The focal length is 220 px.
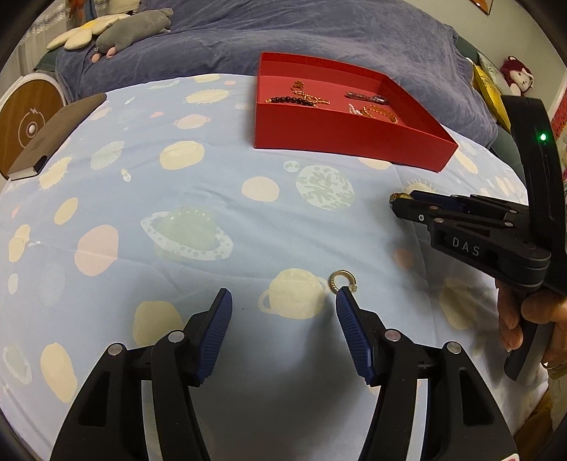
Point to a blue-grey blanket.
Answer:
(319, 36)

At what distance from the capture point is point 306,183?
184mm

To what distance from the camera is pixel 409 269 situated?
153mm

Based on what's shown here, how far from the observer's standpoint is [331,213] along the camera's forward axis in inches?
6.75

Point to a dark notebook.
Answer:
[54, 137]

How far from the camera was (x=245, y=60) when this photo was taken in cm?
59.8

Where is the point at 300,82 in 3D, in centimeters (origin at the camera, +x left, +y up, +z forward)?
(-2.7, 23.8, 30.0)

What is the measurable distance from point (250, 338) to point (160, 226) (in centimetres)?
10.0

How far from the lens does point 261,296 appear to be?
12.9 centimetres

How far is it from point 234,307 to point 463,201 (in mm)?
203

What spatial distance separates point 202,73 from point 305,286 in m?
0.83

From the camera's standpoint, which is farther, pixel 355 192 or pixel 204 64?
pixel 204 64

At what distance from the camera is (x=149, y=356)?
65 millimetres

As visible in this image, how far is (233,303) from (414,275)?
0.14 m

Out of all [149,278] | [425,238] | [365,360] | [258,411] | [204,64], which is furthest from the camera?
[204,64]

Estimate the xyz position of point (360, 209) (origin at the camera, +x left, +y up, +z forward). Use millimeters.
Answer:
(-65, 18, 179)

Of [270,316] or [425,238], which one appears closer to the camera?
[270,316]

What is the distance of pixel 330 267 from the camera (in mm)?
146

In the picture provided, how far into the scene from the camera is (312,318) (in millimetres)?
125

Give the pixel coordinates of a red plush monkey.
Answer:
(517, 76)
